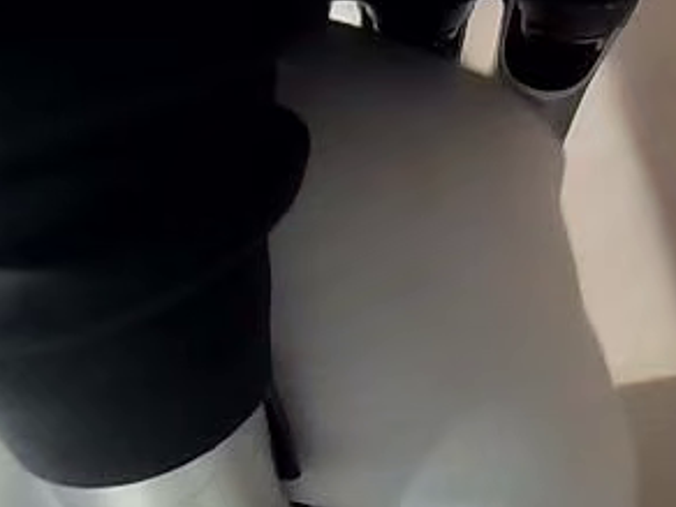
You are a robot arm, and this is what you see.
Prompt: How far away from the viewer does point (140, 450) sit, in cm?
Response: 6.1 cm

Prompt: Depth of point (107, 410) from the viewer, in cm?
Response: 5.8 cm

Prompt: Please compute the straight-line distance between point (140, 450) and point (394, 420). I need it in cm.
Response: 2.9 cm

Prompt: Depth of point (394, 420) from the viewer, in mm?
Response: 77 mm

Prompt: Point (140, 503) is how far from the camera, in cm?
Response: 6.5 cm

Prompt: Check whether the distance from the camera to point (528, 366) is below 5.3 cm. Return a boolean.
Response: false

